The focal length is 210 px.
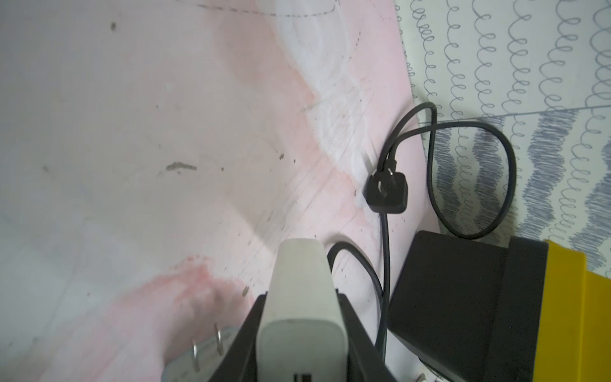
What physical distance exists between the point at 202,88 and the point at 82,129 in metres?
0.050

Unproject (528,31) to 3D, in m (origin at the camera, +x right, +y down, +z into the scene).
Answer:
(0.220, -0.140, 0.207)

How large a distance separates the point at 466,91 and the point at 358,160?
0.615 feet

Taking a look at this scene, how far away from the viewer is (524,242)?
23.6cm

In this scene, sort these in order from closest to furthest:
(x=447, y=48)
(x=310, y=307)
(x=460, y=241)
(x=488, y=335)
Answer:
(x=310, y=307), (x=488, y=335), (x=447, y=48), (x=460, y=241)

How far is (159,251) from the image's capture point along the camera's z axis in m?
0.104

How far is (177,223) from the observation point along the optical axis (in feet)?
0.355

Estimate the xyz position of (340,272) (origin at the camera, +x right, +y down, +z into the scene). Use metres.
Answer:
(0.038, 0.079, 0.207)

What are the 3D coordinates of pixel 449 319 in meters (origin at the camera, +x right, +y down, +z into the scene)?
(0.165, 0.139, 0.238)

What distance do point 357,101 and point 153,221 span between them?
6.98 inches

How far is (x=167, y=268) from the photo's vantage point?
10.8cm

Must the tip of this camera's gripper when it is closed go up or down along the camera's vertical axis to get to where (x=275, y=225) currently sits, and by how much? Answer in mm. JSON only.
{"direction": "up", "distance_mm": 24}

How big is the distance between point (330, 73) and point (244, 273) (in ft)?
0.499

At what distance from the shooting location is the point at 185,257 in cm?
11.2

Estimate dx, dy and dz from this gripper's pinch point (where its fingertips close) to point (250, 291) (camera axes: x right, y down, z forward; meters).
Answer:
(-0.034, 0.015, 0.046)

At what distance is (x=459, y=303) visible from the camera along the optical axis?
0.241m

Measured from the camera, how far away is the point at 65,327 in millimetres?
85

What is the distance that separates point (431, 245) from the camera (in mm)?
300

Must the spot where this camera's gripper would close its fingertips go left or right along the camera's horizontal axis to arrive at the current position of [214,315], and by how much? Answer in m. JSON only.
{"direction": "left", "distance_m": 0.052}

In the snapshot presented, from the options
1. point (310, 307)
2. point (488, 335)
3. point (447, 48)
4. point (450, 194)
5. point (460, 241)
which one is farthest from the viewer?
point (450, 194)

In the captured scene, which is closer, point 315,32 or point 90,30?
point 90,30

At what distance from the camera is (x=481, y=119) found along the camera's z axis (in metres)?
0.280

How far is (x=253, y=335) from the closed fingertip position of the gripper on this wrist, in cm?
3.1

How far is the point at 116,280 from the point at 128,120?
0.066 meters

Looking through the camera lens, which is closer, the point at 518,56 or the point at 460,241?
the point at 518,56

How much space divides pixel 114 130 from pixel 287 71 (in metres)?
0.100

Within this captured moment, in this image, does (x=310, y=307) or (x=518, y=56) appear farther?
(x=518, y=56)
